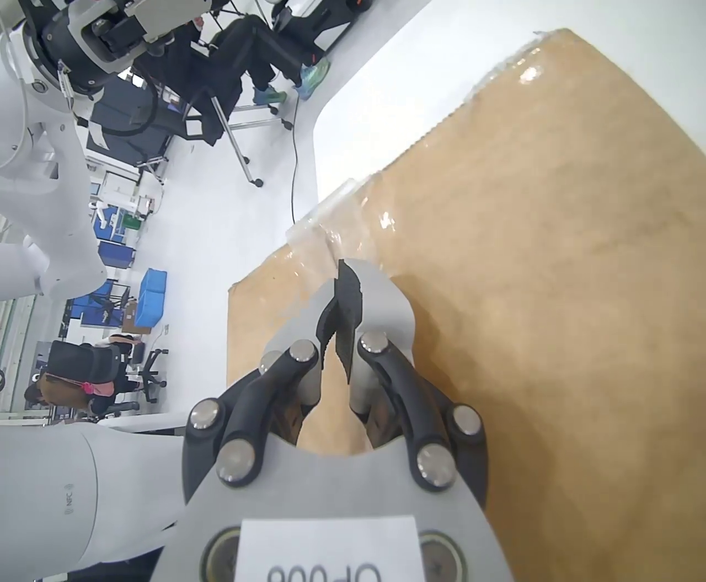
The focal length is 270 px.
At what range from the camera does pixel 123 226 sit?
13.577 ft

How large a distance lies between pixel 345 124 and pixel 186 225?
9.605ft

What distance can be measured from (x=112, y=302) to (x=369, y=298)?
4892mm

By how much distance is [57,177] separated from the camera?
254mm

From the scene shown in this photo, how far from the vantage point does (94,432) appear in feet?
1.335

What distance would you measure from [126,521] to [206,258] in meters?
2.147

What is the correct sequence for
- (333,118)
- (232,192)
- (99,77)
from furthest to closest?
(232,192) > (333,118) > (99,77)

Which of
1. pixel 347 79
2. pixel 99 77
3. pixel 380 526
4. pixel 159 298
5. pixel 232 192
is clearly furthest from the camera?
pixel 159 298

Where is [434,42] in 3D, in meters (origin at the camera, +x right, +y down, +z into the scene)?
(0.119, -0.310, 0.316)

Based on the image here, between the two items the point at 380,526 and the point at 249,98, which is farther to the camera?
the point at 249,98

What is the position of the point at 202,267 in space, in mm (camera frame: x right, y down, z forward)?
(-1211, -145, 2294)

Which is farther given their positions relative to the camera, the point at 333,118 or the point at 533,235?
the point at 333,118

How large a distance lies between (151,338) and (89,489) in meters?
2.998

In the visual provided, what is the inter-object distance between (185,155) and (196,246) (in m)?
1.687

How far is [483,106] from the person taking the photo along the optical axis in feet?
0.285

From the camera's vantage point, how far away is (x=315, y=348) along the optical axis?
0.274 feet

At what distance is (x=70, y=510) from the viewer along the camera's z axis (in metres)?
0.318

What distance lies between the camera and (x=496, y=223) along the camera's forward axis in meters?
0.080

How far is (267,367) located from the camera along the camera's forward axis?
0.080 meters

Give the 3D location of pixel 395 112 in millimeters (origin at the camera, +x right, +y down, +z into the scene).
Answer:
(72, -229, 342)

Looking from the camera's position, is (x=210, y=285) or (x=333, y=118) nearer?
(x=333, y=118)

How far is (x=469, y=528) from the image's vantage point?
51 millimetres

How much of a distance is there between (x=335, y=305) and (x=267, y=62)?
1.935 meters
